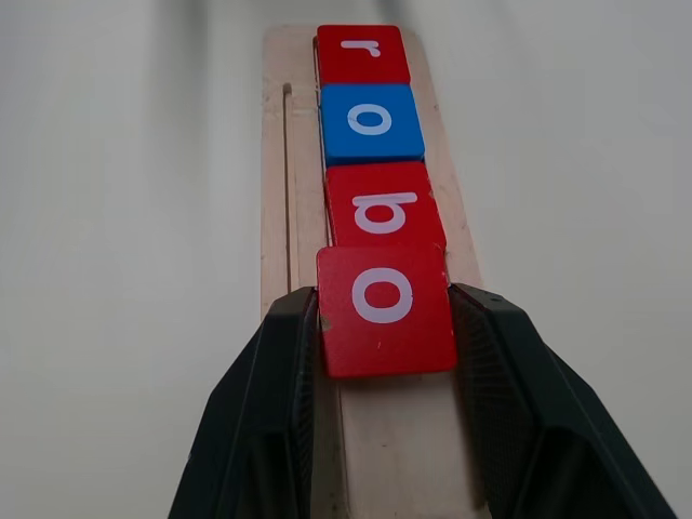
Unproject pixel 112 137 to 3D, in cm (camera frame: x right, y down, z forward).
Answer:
(-7.4, -4.0, 13.9)

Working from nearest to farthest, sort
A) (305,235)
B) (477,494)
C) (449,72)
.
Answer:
(477,494), (305,235), (449,72)

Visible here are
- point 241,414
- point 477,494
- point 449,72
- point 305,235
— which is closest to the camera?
point 241,414

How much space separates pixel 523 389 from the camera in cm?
6.5

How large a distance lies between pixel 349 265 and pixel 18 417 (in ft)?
0.295

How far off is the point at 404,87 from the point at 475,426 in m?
0.109

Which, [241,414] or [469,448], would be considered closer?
[241,414]

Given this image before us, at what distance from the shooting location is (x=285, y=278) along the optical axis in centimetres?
11.8

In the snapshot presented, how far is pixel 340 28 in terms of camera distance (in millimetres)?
154

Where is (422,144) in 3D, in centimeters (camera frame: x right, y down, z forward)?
(2.6, -3.6, 13.4)

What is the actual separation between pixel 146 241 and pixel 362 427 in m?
0.080

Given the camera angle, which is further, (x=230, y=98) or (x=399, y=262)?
(x=230, y=98)

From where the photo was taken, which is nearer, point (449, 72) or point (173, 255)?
point (173, 255)

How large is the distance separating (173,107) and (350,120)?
62 mm

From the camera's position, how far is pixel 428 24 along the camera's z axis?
0.176 m

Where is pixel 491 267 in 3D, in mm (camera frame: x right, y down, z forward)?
(46, 3, 130)

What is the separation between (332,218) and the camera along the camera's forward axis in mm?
121

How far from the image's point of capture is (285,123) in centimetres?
14.0

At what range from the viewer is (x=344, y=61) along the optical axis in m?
0.146

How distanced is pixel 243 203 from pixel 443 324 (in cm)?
7.3

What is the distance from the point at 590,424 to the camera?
0.061 metres

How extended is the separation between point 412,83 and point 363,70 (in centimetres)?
1.8

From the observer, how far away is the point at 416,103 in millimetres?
146
